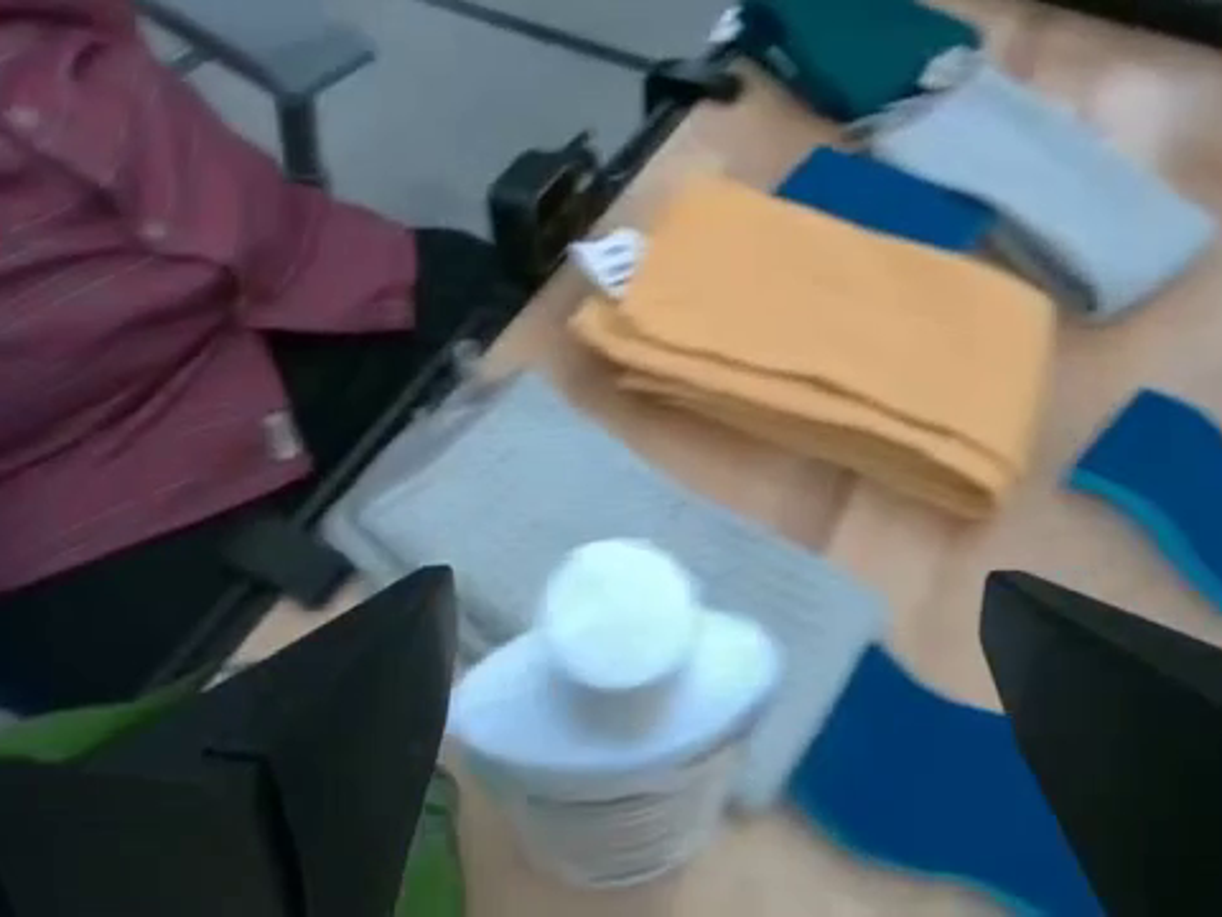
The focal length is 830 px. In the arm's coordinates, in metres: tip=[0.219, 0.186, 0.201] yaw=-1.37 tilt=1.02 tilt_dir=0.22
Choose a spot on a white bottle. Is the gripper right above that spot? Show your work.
White bottle: at (612, 778)
Going straight down, the gripper lands at: (698, 900)
Offset right in the image ≈ -0.022 m
Offset up in the image ≈ 0.007 m
Image right, in the arm's axes = (cos(yaw), sin(yaw)) = (cos(-1.37), sin(-1.37)) = (0.199, -0.980)
Image up, in the arm's axes = (-sin(yaw), cos(yaw)) = (0.980, 0.199)
Move = offset right × image right + offset up × image up = -0.022 × (0.199, -0.980) + 0.007 × (0.980, 0.199) = (0.002, 0.023) m
Target = tip + move = (0.219, 0.186) + (0.002, 0.023) = (0.221, 0.209) m
Distance to move = √(0.002² + 0.023²) = 0.023 m
Lined up (within 0.02 m)? 0.023 ≥ 0.02, so no
